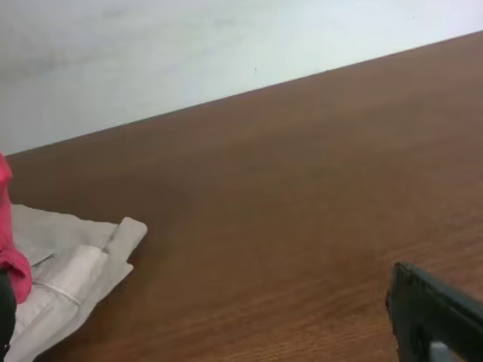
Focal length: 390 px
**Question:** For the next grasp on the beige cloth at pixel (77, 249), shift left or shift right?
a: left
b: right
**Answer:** a

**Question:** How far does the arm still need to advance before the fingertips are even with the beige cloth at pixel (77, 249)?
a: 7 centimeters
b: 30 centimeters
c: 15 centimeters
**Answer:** c

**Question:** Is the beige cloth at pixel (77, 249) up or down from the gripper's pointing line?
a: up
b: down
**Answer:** b

